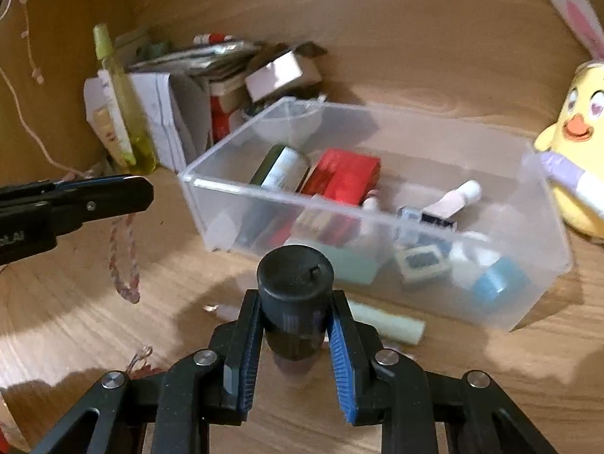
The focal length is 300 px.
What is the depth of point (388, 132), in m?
0.275
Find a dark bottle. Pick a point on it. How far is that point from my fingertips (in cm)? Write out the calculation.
Where the fingertips would meet: pixel (294, 308), depth ≈ 12.9 cm
Dark bottle: pixel (295, 287), depth ≈ 9.6 cm
Forward = object depth − fingertip depth = 9.6 − 12.9 = -3.3 cm
Right of the fingertips ≈ 0.0 cm
Down from the fingertips ≈ -1.6 cm
Total distance = √(forward² + right² + down²) = √((-3.3)² + 0.0² + (-1.6)²) = 3.7 cm
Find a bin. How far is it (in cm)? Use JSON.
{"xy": [544, 243], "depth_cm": 14.5}
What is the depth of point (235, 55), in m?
0.311
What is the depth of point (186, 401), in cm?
5.7
